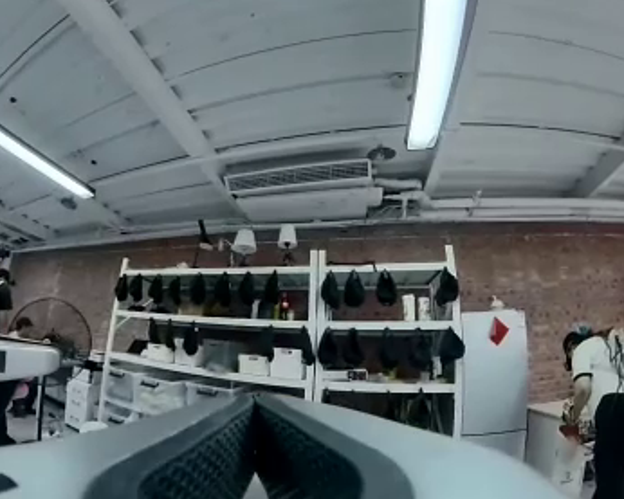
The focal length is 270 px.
Question: What depth does the camera see pixel column 413, row 224 at? Measure in cm. Leave out the unit.
Answer: 310

Question: Estimate how far pixel column 11, row 245 lies from pixel column 127, row 170 in the physical scene. Measure in cm. Leave out the unit.
Answer: 508

Question: How far does pixel column 127, row 170 lie from the point of view of this shot? Measure in cm. Leave out the unit.
Answer: 266

